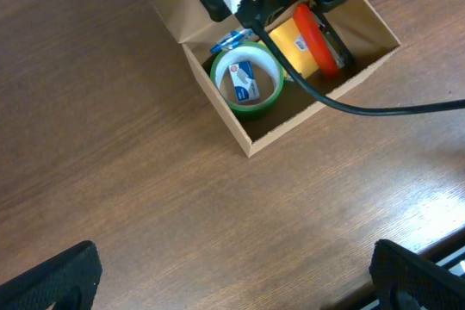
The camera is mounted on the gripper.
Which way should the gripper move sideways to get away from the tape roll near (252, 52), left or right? Left
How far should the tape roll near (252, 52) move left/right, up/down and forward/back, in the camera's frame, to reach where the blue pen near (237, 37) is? Left: 0.8 inches; up: 0.4 inches; back: 0.9 inches
